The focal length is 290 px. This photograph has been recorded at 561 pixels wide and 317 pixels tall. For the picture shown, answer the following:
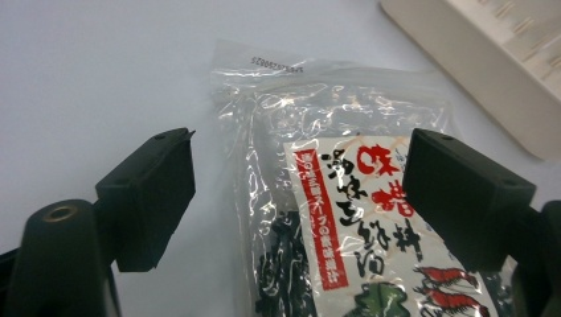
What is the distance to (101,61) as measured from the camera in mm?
198

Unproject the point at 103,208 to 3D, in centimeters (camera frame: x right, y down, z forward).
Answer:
(-4.2, 1.2, 6.8)

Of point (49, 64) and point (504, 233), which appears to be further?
point (49, 64)

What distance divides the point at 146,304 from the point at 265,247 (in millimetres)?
66

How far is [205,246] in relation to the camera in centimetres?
16.2

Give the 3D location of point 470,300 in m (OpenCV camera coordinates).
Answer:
(0.102, 0.077, 0.152)

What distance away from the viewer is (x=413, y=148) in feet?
0.330

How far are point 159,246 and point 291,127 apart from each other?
130 millimetres

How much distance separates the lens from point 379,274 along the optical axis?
5.78 inches

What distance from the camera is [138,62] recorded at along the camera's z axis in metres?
0.203

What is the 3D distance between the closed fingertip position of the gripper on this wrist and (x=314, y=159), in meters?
0.060

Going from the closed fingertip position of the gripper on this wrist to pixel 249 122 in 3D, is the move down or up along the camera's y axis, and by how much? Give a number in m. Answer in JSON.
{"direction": "up", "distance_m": 0.032}

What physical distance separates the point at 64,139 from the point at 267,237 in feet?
0.443

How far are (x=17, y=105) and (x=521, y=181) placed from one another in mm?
245

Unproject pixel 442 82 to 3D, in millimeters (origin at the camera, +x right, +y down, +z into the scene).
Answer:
(147, -68, 256)

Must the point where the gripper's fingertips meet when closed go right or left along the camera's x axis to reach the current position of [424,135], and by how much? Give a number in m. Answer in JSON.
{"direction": "right", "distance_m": 0.039}

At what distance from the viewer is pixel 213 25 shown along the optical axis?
0.232m

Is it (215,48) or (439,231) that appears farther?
(215,48)

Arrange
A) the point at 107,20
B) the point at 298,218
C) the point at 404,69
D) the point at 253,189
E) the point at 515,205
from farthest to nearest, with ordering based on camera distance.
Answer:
the point at 404,69 > the point at 107,20 > the point at 253,189 > the point at 298,218 > the point at 515,205

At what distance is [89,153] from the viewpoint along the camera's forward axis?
0.170 metres

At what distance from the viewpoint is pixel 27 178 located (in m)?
0.157

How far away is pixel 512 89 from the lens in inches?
8.49

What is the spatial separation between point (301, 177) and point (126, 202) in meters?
0.109

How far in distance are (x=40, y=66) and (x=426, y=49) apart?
0.303m

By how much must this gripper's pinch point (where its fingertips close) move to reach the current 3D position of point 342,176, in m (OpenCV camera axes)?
(0.026, 0.004, 0.056)

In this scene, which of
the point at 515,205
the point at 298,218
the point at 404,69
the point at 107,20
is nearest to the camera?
the point at 515,205
